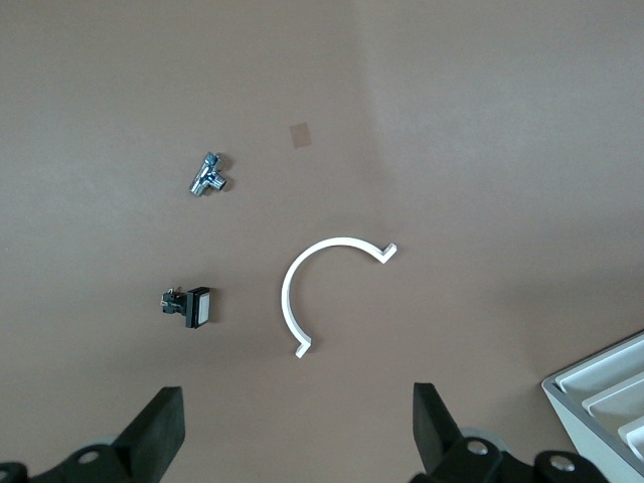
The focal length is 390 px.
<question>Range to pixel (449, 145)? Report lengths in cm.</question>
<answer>51.1cm</answer>
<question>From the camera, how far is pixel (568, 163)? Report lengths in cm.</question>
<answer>50.8cm</answer>
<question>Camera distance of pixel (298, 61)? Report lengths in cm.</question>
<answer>50.4cm</answer>
